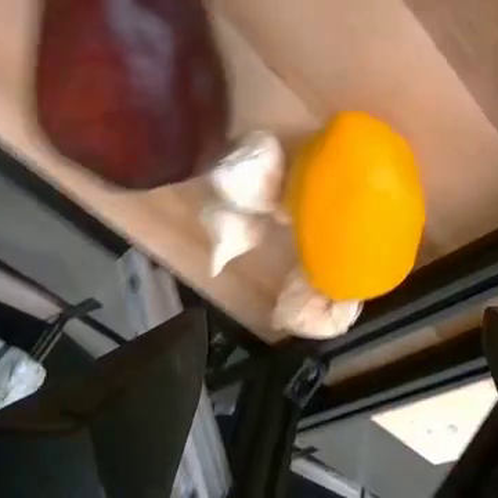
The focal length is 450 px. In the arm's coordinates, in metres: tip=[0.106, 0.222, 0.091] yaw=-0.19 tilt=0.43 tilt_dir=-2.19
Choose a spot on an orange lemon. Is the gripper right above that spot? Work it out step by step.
Orange lemon: pixel (360, 205)
Where the gripper would land: (382, 166)
Error right in the image ≈ -0.006 m
Error up in the image ≈ -0.012 m
Image right, in the arm's axes = (cos(yaw), sin(yaw)) = (cos(-0.19), sin(-0.19)) = (0.982, -0.189)
Image up, in the arm's axes = (-sin(yaw), cos(yaw)) = (0.189, 0.982)
Move = error right × image right + error up × image up = -0.006 × (0.982, -0.189) + (-0.012) × (0.189, 0.982) = (-0.008, -0.011) m
Target = tip + move = (0.106, 0.222) + (-0.008, -0.011) = (0.098, 0.211) m
Distance to move = √((-0.008)² + (-0.011)²) = 0.014 m
Lined up (within 0.02 m)? 0.014 < 0.02, so yes
